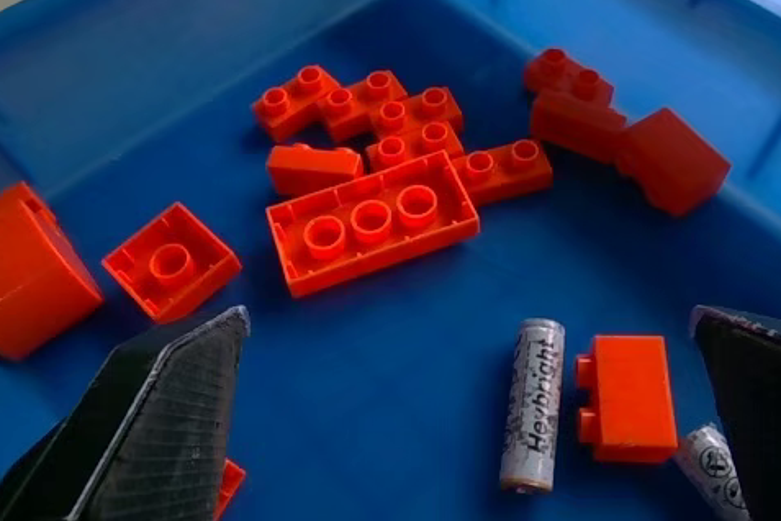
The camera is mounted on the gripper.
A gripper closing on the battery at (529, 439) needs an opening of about 1.2 centimetres.
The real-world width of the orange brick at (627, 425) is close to 1.9 centimetres.
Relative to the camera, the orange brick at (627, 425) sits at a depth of 15.4 centimetres.
